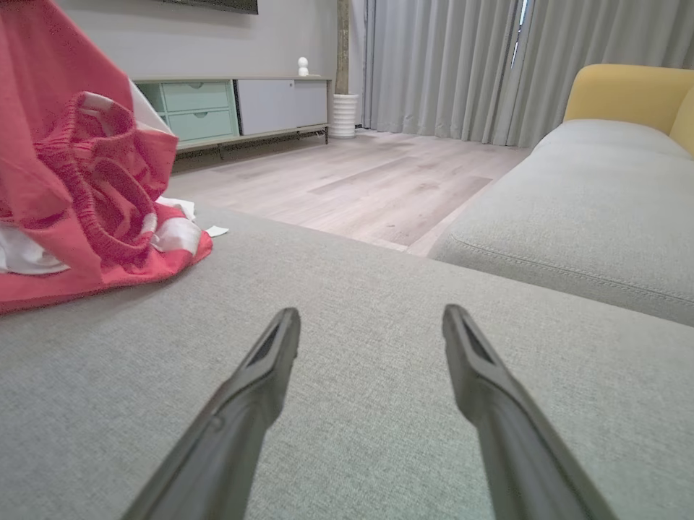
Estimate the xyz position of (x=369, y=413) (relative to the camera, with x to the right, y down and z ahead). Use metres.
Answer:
(0.011, 0.079, 0.176)

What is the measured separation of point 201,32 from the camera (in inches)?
91.54

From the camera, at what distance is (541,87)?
2.988m

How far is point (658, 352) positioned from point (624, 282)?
22.2 centimetres

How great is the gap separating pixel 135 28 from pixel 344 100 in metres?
1.600

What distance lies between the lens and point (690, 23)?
2.354 m

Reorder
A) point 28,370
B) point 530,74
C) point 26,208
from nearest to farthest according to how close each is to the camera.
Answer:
point 28,370
point 26,208
point 530,74

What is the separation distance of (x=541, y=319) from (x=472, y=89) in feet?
11.697

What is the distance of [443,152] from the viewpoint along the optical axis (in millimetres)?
2888

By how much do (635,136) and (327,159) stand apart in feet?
5.730

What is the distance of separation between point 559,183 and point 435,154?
2209 millimetres

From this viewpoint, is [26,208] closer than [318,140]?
Yes

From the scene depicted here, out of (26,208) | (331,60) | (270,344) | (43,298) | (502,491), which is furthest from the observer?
(331,60)

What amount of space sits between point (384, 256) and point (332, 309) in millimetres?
126

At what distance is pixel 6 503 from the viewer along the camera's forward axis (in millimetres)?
145

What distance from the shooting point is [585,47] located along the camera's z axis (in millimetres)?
2742

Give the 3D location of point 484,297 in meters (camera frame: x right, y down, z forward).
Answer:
(0.114, 0.031, 0.287)

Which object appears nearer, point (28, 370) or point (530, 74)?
point (28, 370)

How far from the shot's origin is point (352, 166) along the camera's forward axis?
2400 mm

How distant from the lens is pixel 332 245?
0.387 meters

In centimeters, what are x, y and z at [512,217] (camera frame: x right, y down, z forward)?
(25.1, -6.5, 53.4)

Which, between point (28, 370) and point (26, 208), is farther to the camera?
point (26, 208)

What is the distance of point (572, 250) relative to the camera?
1.486ft
